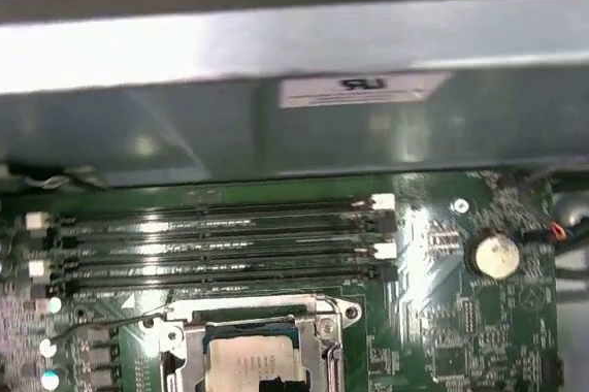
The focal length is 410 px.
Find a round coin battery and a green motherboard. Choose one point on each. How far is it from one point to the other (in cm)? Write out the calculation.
Round coin battery: at (496, 255), depth ≈ 18.3 cm
Green motherboard: at (445, 339), depth ≈ 19.1 cm
Gap in the image plane ≈ 4.5 cm
Depth gap = 19.1 - 18.3 = 0.8 cm
Straight-line distance = √(gap in the image plane² + depth gap²) = √(4.5² + 0.8²) = 4.6 cm
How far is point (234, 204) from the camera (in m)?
0.189
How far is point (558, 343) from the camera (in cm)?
20.4
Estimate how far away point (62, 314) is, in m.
0.192
